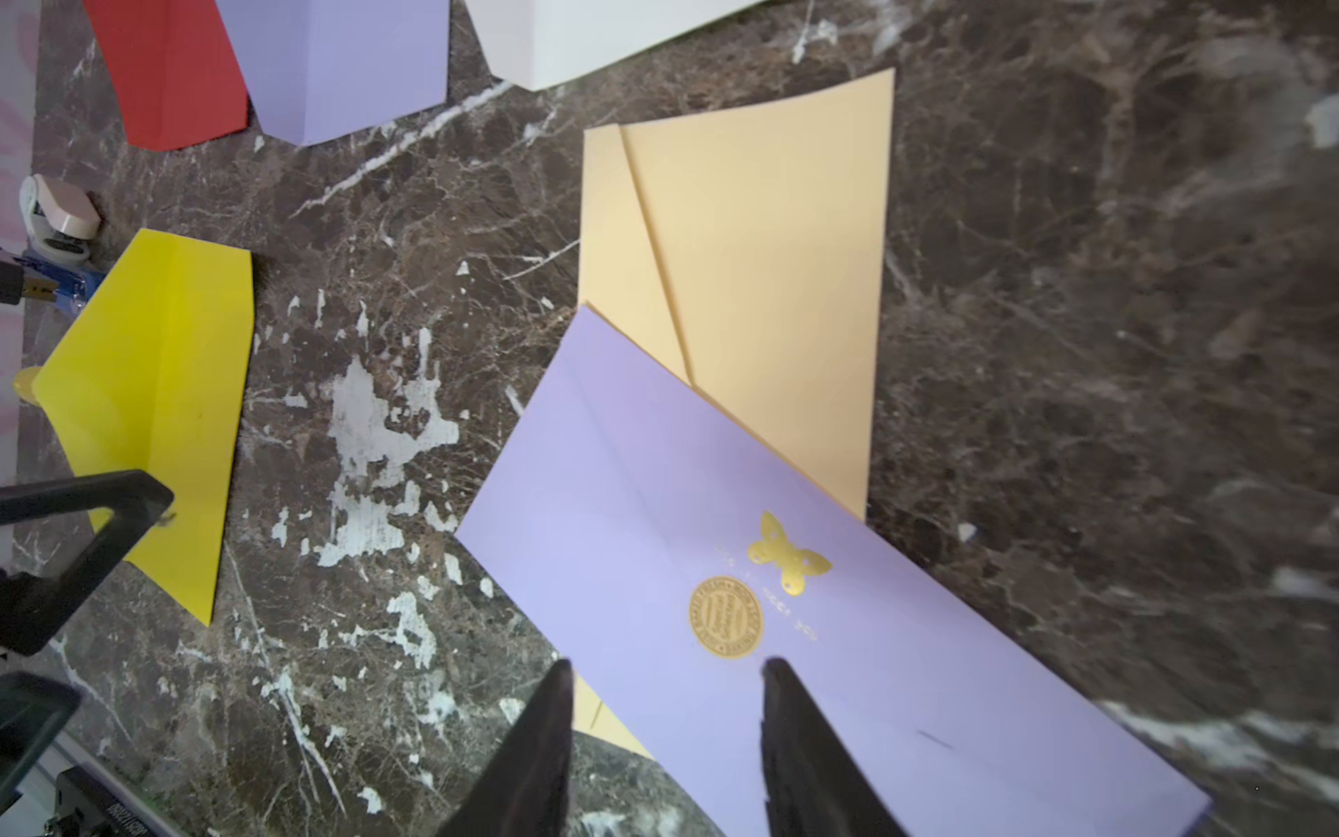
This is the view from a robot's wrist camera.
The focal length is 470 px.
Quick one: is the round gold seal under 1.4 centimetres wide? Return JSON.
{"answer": false}

